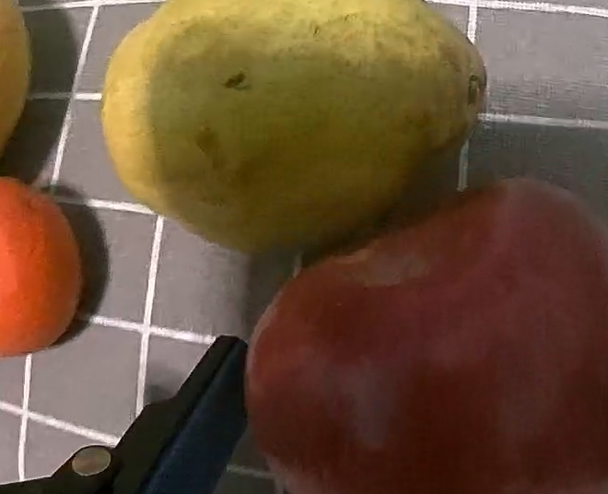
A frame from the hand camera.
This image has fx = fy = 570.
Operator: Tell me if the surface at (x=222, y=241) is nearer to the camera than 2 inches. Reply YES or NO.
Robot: NO
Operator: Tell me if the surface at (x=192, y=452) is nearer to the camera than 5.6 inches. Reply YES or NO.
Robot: YES
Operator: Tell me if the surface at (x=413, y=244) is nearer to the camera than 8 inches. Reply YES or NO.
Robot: YES
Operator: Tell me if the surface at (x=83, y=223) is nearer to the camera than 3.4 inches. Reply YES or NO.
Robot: NO
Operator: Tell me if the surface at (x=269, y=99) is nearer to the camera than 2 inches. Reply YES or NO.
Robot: NO
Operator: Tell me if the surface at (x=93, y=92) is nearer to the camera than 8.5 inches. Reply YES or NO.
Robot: YES
